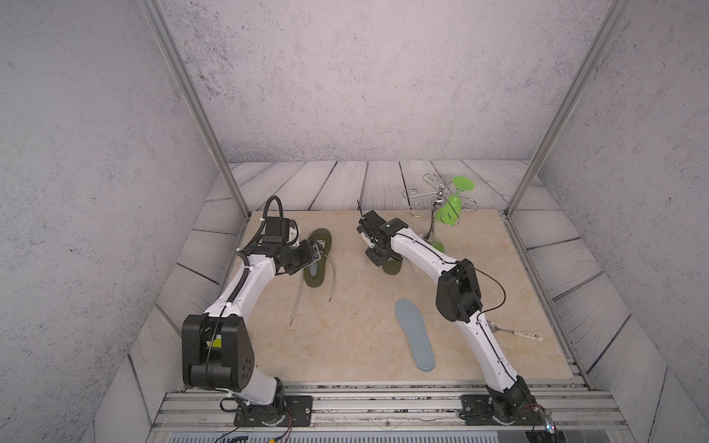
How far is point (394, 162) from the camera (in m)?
1.089
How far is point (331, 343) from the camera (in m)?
0.875
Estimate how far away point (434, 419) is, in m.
0.734
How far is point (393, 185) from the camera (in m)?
1.168
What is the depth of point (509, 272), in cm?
104.8
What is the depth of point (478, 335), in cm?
64.1
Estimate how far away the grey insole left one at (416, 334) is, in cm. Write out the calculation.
True size ≈ 23.8 cm
Edge pixels: (402, 298), (430, 370)
Size in pixels = √((430 − 402)² + (370 − 298)²) = 77 px
Focal length ≈ 280 px
Depth = focal length × true size / size in pixels = 280 × 23.8 / 77 = 86.5 cm
